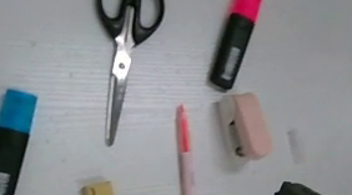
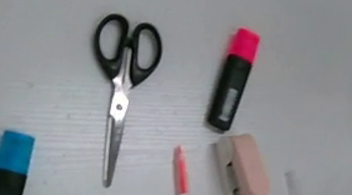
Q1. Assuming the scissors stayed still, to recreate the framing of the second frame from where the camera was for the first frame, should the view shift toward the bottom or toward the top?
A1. toward the top

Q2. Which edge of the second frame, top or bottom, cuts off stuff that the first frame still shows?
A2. bottom

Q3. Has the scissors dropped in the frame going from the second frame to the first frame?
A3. no

